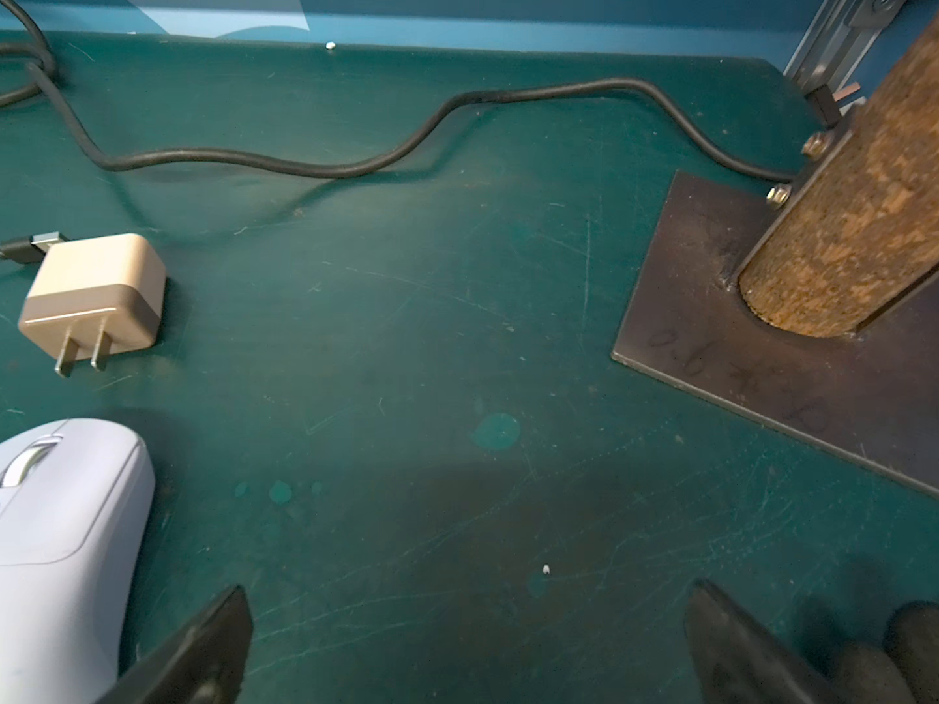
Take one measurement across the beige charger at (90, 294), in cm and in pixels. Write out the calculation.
Physical size ~ 4.9 cm
Edges: (84, 239), (98, 354)
Size in pixels = sqrt((98 - 84)**2 + (354 - 239)**2) = 116 px
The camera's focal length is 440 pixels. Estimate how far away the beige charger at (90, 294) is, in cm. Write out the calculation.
Depth = focal length * physical size / size in pixels = 440 * 4.9 / 116 = 18.6 cm
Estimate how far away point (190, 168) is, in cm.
26.7
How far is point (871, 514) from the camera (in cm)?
17.5
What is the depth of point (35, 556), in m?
0.128
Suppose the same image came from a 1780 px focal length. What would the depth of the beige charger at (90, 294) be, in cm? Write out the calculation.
Depth = focal length * physical size / size in pixels = 1780 * 4.9 / 116 = 75.2 cm
